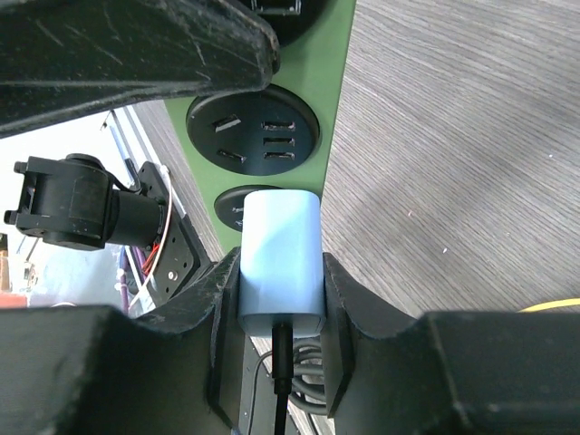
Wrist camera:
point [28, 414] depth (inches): 1.2
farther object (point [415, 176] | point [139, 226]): point [139, 226]
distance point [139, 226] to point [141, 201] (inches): 1.1
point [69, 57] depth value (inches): 2.8
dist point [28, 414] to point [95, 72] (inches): 2.7
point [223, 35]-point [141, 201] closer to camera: point [223, 35]
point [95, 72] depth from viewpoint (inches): 2.9
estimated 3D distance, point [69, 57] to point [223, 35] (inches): 1.3
